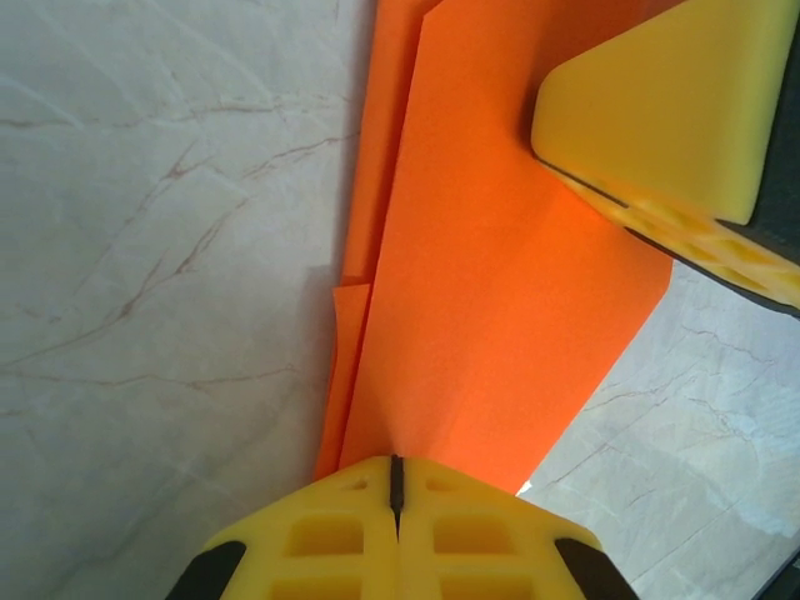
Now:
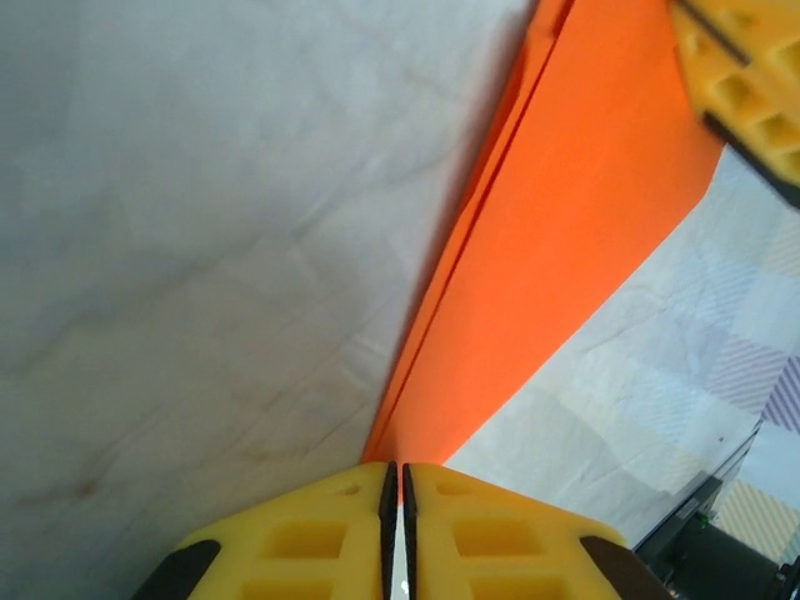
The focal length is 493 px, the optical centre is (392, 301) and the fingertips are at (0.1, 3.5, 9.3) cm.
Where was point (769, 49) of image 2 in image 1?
[635, 200]
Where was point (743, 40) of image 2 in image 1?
[610, 192]
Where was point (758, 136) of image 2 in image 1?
[685, 251]
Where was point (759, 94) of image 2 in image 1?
[656, 226]
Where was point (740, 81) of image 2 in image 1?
[635, 215]
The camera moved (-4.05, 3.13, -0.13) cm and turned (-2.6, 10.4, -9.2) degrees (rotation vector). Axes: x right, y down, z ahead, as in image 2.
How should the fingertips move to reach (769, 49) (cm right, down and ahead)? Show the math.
Same point in image 1: (635, 200)
Lens distortion: small
Without the rotation = (635, 200) rotated by (2.6, -10.4, 9.2) degrees = (547, 215)
Parallax in x = 547 - 769 = -222 px
Pixels from centre = 547 - 392 = 155 px
Depth = (focal length × move right - pixels from centre × move ahead) / parallax = (493 × (-4.05) - 155 × (-0.13)) / (-222) = (-1996.65 - (-20.15)) / (-222) = -1976.5 / (-222) = 8.9 cm
Right of the camera = (x - centre x) × depth / focal length = (769 - 392) × 8.9 / 493 = 6.8 cm
Down from the camera = (y - centre y) × depth / focal length = (49 - 301) × 8.9 / 493 = -4.5 cm
Offset = (right, down, depth) - fingertips = (6.8, -4.5, 8.9) - (0.1, 3.5, 9.3) = (6.7, -8.0, -0.4) cm
Is that point where the fingertips would close? no
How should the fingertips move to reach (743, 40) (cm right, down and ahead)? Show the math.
Same point in image 1: (610, 192)
Lens distortion: small
Without the rotation = (610, 192) rotated by (2.6, -10.4, 9.2) degrees = (527, 204)
Parallax in x = 527 - 743 = -216 px
Pixels from centre = 527 - 392 = 135 px
Depth = (focal length × move right - pixels from centre × move ahead) / parallax = (493 × (-4.05) - 135 × (-0.13)) / (-216) = (-1996.65 - (-17.55)) / (-216) = -1979.1 / (-216) = 9.2 cm
Right of the camera = (x - centre x) × depth / focal length = (743 - 392) × 9.2 / 493 = 6.6 cm
Down from the camera = (y - centre y) × depth / focal length = (40 - 301) × 9.2 / 493 = -4.9 cm
Offset = (right, down, depth) - fingertips = (6.6, -4.9, 9.2) - (0.1, 3.5, 9.3) = (6.5, -8.4, -0.1) cm
Is that point where the fingertips would close? no
